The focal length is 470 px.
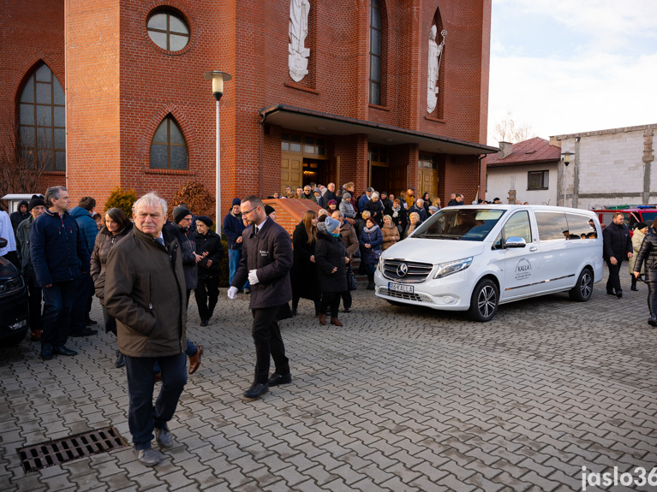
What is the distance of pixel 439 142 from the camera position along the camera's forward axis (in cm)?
2042

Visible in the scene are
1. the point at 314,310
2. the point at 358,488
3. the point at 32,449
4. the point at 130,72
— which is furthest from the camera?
the point at 130,72

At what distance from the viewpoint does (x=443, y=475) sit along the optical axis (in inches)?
131

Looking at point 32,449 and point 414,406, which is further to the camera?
point 414,406

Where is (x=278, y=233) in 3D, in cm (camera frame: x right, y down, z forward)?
(-52, -13, 497)

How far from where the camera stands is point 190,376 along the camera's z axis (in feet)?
17.8

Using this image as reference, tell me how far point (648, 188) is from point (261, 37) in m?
29.5

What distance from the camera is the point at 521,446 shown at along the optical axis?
376cm

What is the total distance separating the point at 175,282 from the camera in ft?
11.8

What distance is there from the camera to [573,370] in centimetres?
566

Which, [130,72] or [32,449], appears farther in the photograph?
[130,72]

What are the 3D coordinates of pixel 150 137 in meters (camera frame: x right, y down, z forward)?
(-5.80, -3.54, 15.55)

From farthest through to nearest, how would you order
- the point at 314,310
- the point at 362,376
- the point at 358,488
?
the point at 314,310 > the point at 362,376 > the point at 358,488

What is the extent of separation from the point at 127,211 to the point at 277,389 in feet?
36.6

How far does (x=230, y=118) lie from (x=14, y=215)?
719cm

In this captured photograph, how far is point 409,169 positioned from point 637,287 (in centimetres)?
1046

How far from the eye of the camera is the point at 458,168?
2415 centimetres

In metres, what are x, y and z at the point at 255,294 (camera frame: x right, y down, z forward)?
(-0.75, 0.51, 4.91)

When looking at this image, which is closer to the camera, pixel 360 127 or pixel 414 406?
pixel 414 406

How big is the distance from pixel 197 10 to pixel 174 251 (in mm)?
14930

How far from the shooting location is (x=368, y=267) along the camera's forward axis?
11274 mm

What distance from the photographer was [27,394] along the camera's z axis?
16.1ft

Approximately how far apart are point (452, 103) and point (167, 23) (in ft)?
45.5
